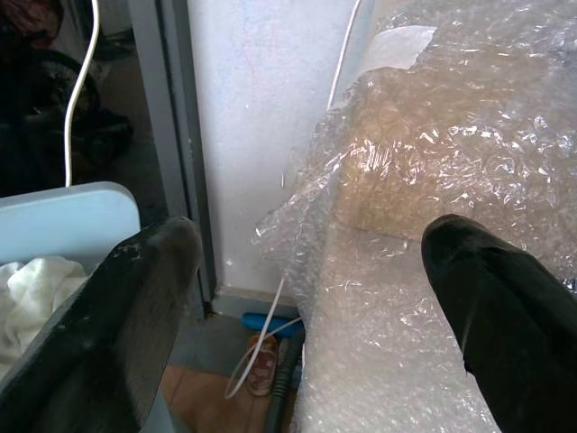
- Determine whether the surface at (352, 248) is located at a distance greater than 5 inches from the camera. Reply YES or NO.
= YES
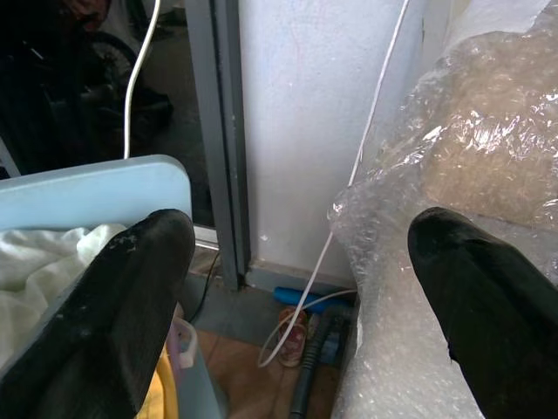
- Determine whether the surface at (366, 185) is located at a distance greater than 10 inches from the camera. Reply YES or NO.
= NO
